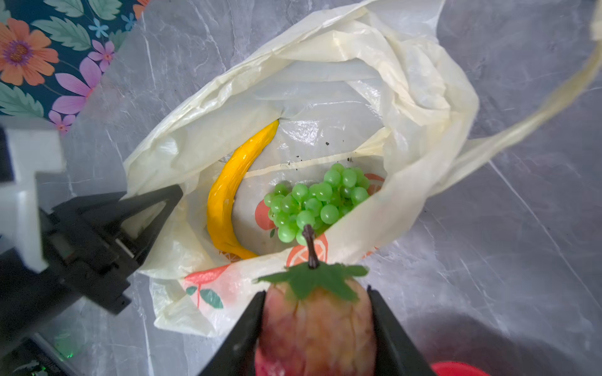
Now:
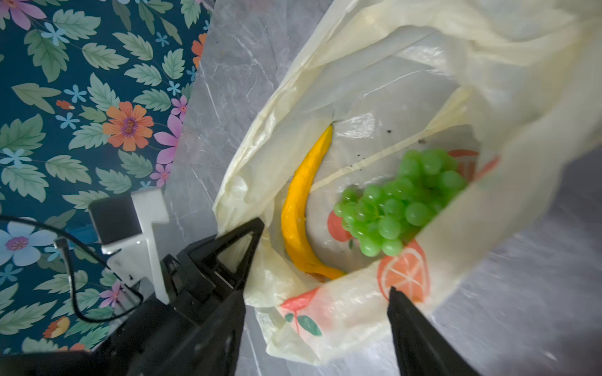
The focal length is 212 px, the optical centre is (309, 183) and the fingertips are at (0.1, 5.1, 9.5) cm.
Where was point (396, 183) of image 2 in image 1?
[319, 186]
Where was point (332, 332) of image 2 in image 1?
[234, 306]
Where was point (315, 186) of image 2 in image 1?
[252, 174]
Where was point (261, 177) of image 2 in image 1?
[196, 146]
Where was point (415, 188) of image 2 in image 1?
[333, 194]
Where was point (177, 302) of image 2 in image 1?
[67, 273]
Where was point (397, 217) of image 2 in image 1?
[314, 214]
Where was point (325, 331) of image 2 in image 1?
[227, 305]
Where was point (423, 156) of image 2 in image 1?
[345, 171]
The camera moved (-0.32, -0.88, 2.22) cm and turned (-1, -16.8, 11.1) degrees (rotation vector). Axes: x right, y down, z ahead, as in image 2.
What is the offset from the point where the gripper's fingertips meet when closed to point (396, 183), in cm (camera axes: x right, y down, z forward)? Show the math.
Match in image 1: (319, 186)
Lens distortion: small
With the camera's turn undone = (319, 186) rotated by (1, 16.8, -11.1) degrees = (384, 174)
Parallax in x = 384 − 396 = -12 px
Pixels from centre = 384 − 309 = 75 px
Depth = (focal length × move right − pixels from centre × move ahead) / parallax = (212 × (-0.32) − 75 × 2.22) / (-12) = (-67.84 − 166.5) / (-12) = -234.34 / (-12) = 19.5 cm
Right of the camera = (x − centre x) × depth / focal length = (396 − 309) × 19.5 / 212 = 8.0 cm
Down from the camera = (y − centre y) × depth / focal length = (183 − 183) × 19.5 / 212 = 0.0 cm
From the fingertips = (right, down, depth) − fingertips = (8.0, 0.0, 19.5) − (0.1, 5.1, 9.5) = (7.9, -5.1, 10.0) cm
Would the fingertips close on that exact spot? no
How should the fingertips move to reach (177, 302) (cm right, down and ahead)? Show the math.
Match in image 1: (67, 273)
Lens distortion: small, but non-square pixels can throw off triangulation
Estimated depth ≈ 17.6 cm
Right of the camera ≈ -11.0 cm
Down from the camera ≈ 9.3 cm
From the fingertips = (right, down, depth) − fingertips = (-11.0, 9.3, 17.6) − (0.1, 5.1, 9.5) = (-11.1, 4.2, 8.1) cm
Would the fingertips close on that exact spot? no
